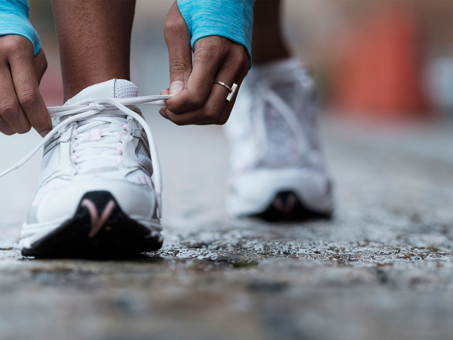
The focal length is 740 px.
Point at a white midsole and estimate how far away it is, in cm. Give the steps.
Location: (278, 183)
Endpoints: (226, 195), (328, 188)
Size in pixels = √((328 − 226)² + (195 − 188)²) = 102 px
True size ≈ 10.6 cm
Depth = focal length × true size / size in pixels = 740 × 10.6 / 102 = 76.9 cm
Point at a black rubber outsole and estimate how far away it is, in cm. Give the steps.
Location: (97, 238)
Endpoints: (21, 250), (159, 235)
Size in pixels = √((159 − 21)² + (250 − 235)²) = 139 px
True size ≈ 9.4 cm
Depth = focal length × true size / size in pixels = 740 × 9.4 / 139 = 50.0 cm
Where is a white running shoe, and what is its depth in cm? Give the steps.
Location: (97, 177)
Endpoints: (76, 255), (120, 79)
Size in pixels = √((120 − 76)² + (255 − 79)²) = 181 px
True size ≈ 12.9 cm
Depth = focal length × true size / size in pixels = 740 × 12.9 / 181 = 52.7 cm
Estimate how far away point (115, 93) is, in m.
0.572
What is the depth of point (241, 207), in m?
0.782
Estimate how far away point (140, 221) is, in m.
0.506
